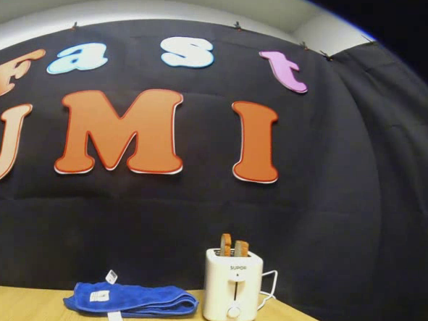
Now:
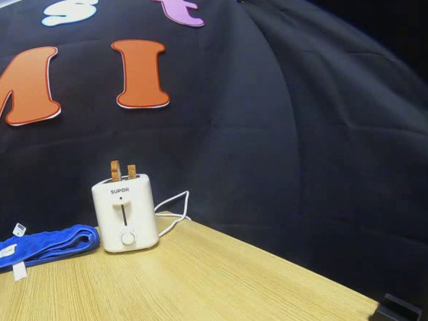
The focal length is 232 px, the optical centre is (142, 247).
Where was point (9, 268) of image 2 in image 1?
[103, 314]
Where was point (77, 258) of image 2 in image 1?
[176, 320]
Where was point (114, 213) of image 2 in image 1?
[227, 287]
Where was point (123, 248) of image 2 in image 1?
[225, 320]
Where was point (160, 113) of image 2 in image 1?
[267, 189]
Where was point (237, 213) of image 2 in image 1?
[316, 295]
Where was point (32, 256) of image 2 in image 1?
[130, 309]
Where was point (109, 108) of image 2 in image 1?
[224, 175]
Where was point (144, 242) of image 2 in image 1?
[245, 317]
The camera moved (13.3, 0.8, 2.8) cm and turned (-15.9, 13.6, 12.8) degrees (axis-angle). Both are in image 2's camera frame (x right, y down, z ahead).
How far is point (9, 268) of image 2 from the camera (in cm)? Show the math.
In image 1: (103, 314)
Lens distortion: too large to triangulate
Estimated depth ≈ 52.4 cm
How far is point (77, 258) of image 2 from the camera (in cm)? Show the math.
In image 1: (176, 320)
Lens distortion: too large to triangulate
Estimated depth ≈ 55.3 cm
